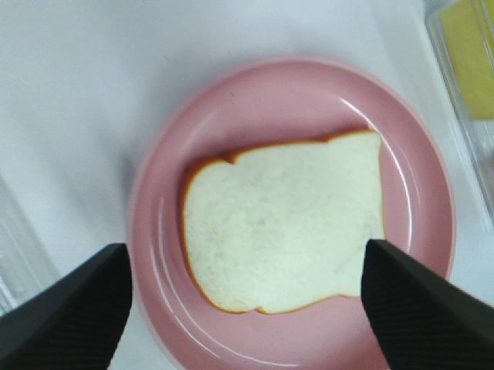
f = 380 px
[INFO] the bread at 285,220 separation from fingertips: 108 mm.
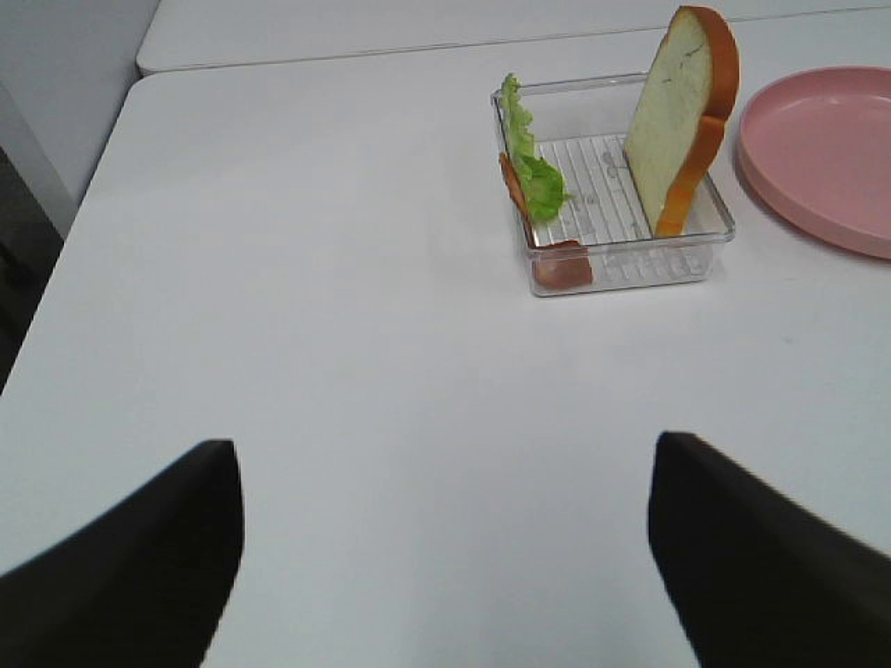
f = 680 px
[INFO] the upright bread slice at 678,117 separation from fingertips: 405 mm.
